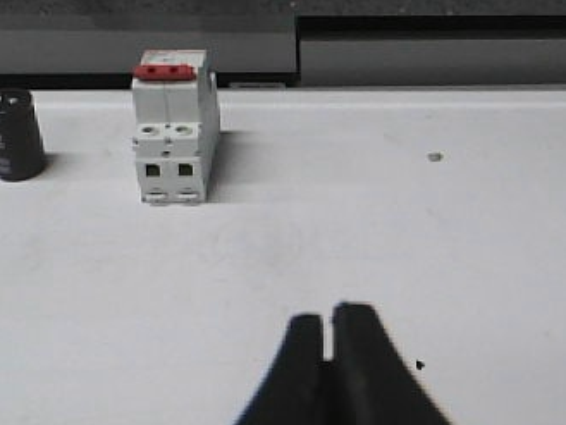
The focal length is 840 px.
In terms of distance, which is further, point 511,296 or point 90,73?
point 90,73

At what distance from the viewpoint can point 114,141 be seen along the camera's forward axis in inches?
20.64

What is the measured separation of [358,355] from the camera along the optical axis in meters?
0.099

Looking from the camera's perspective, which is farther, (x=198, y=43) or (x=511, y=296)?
(x=198, y=43)

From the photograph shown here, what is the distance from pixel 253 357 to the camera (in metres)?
0.374

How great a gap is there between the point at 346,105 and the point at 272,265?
0.169 meters

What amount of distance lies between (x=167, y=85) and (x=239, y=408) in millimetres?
178

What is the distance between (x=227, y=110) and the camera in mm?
551

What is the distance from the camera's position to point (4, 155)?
1.571 feet

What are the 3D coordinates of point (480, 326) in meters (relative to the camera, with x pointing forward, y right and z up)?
(0.382, 0.089, -0.051)

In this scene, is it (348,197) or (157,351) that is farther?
(348,197)

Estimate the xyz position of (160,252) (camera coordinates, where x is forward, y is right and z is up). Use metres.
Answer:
(0.435, -0.062, -0.020)

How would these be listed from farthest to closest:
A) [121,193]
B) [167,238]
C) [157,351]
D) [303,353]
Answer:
[121,193]
[167,238]
[157,351]
[303,353]

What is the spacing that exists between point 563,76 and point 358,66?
14.0 centimetres

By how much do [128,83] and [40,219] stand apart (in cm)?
15.4

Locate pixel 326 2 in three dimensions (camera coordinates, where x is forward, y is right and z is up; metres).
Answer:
(0.525, 0.027, 0.132)

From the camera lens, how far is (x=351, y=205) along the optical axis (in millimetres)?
462

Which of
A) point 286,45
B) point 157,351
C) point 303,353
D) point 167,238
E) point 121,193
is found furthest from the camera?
point 286,45

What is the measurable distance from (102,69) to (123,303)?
227mm

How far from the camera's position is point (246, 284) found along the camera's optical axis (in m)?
0.413

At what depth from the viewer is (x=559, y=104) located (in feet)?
1.789

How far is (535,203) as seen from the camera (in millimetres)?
456
